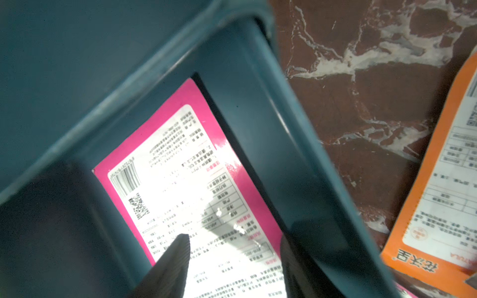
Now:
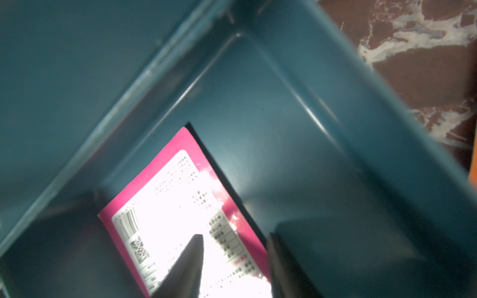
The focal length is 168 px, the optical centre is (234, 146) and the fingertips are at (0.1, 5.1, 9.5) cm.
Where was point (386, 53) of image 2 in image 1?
[369, 62]
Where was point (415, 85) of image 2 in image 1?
[388, 98]
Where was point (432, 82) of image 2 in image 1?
[403, 98]
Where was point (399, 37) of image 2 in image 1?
[384, 47]
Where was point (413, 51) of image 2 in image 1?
[393, 64]
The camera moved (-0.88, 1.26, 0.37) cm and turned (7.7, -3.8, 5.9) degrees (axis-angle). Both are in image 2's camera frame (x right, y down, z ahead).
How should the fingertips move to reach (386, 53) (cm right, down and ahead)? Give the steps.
In image 1: (369, 62)
Lens distortion: small
Corrected for the turn = (369, 62) rotated by (-7.7, 3.8, -5.9) degrees = (371, 71)
Disparity in y = 71 - 53 = 18 px
Pixels from centre = 71 - 146 = -75 px
Depth = (focal length · move down - pixels from centre · move ahead) / disparity = (168 · 1.26 - (-75) · 0.37) / 18 = (211.68 - (-27.75)) / 18 = 239.43 / 18 = 13.3 cm
Right of the camera ≈ 12.1 cm
Down from the camera ≈ -6.9 cm
From the fingertips = (right, down, depth) - fingertips = (12.1, -6.9, 13.3) - (0.1, 5.1, 9.5) = (12.0, -12.0, 3.8) cm
If I closed now, would that point be between the fingertips? no
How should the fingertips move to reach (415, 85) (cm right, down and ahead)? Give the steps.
In image 1: (388, 98)
Lens distortion: small
Corrected for the turn = (388, 98) rotated by (-7.7, 3.8, -5.9) degrees = (399, 103)
Disparity in y = 103 - 85 = 18 px
Pixels from centre = 103 - 146 = -43 px
Depth = (focal length · move down - pixels from centre · move ahead) / disparity = (168 · 1.26 - (-43) · 0.37) / 18 = (211.68 - (-15.91)) / 18 = 227.59 / 18 = 12.6 cm
Right of the camera ≈ 13.7 cm
Down from the camera ≈ -4.3 cm
From the fingertips = (right, down, depth) - fingertips = (13.7, -4.3, 12.6) - (0.1, 5.1, 9.5) = (13.6, -9.4, 3.1) cm
If I closed now, would that point be between the fingertips? no
